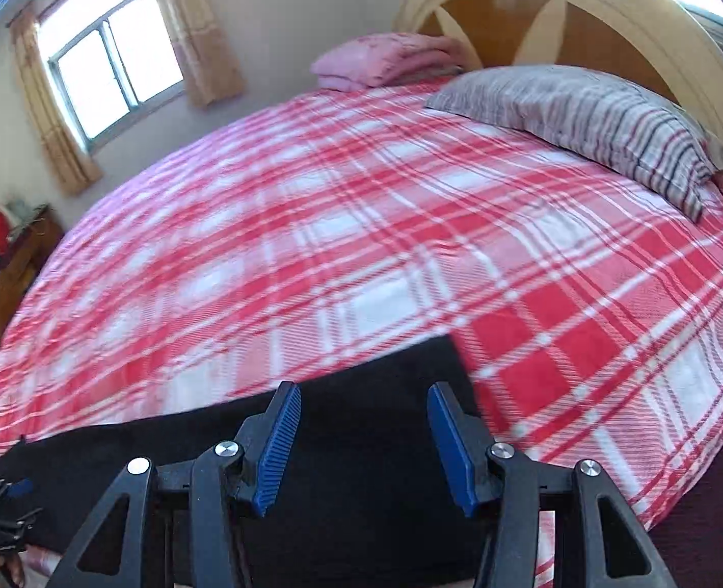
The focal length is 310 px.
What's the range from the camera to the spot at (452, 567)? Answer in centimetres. 9.0 centimetres.
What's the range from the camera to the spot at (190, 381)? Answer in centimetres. 22.3 centimetres.
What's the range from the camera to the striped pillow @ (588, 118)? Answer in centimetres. 30.8 centimetres.
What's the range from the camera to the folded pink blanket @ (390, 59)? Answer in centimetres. 81.8 centimetres.
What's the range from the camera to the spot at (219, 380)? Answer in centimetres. 21.4 centimetres.
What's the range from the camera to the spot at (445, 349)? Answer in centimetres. 16.5 centimetres.
